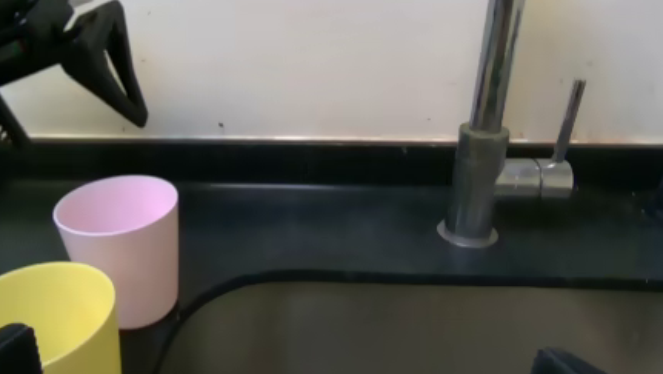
Estimate how far from the lens the spot at pixel x=563, y=68 is. Measure in centimetres. 48.1
What distance separates the spot at pixel x=45, y=200 from the camera in centimetres? 45.9
dist the spot at pixel x=563, y=68 to the spot at pixel x=45, y=200 in centimetres? 50.1
How far is the spot at pixel x=353, y=270 from me, looking through this camera in centimetres? 37.4
In this picture, how far from the camera is the spot at pixel x=33, y=282 in centimetres? 25.3
what is distance of the spot at pixel x=580, y=202 to the camera
Measure in centimetres. 47.8
I'd like the distance from the camera to the spot at pixel x=300, y=317. Measure in centimetres. 34.2
Depth of the spot at pixel x=283, y=136 from the viewer in centimetres? 50.5
